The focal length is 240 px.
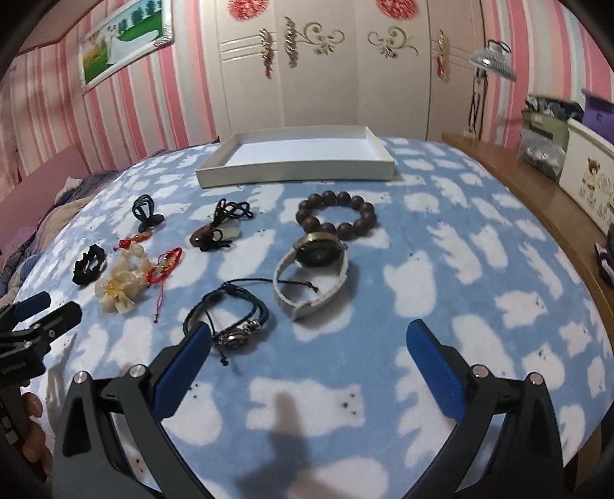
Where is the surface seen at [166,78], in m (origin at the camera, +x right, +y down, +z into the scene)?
(-1.220, -1.503, 1.341)

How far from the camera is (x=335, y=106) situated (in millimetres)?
1082

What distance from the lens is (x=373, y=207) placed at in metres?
0.279

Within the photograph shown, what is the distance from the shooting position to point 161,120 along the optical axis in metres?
1.612

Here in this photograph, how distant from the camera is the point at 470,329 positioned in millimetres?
160

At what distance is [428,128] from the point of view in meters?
1.085

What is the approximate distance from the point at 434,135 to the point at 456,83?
372 mm

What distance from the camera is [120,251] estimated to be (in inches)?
10.26

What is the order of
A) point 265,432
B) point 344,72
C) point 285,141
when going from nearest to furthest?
point 265,432, point 285,141, point 344,72

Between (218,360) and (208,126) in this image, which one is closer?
(218,360)

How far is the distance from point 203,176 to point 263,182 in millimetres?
108

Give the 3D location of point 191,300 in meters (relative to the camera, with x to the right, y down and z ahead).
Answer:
(-0.109, 0.045, 0.200)

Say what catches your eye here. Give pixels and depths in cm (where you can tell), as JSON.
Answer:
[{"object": "lamp", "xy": [491, 61]}, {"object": "white-strap watch", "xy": [315, 269], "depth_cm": 22.4}, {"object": "wooden bead bracelet", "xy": [338, 215]}, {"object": "black braided bracelet", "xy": [230, 319]}, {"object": "empty white tray", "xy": [296, 171], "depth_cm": 35.7}]

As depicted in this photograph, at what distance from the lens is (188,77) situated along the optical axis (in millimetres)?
1375

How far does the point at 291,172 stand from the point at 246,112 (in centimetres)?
105.1

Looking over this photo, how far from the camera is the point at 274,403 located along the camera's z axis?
0.133 metres

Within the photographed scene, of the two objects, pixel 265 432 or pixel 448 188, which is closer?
pixel 265 432

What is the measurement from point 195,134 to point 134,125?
754 mm
